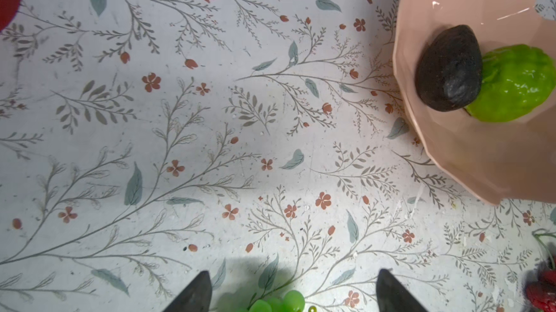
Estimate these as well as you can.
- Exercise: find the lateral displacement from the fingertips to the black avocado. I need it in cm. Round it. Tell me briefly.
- Approximately 16 cm to the right.
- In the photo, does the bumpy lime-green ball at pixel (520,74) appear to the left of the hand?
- No.
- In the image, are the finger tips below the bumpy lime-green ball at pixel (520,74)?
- Yes.
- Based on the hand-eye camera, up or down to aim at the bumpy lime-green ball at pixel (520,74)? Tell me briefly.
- Up, as the camera sees it.
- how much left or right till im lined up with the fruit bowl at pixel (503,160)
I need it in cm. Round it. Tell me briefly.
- 25 cm to the right.
